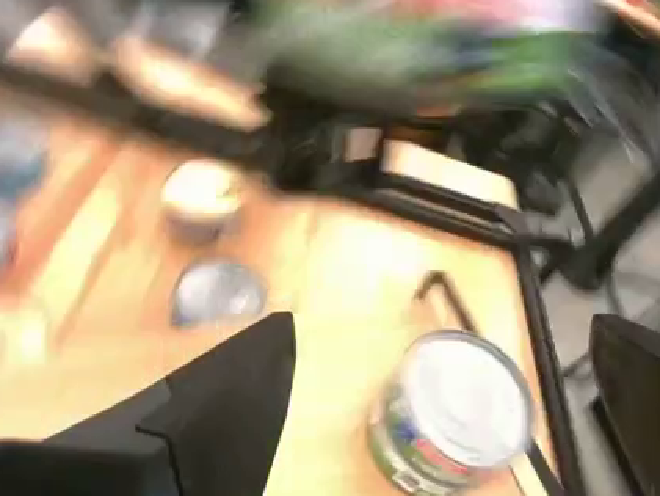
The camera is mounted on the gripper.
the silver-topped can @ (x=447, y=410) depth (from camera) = 26.6 cm.
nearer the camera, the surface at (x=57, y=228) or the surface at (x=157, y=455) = The surface at (x=157, y=455).
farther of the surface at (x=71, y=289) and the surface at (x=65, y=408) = The surface at (x=71, y=289).
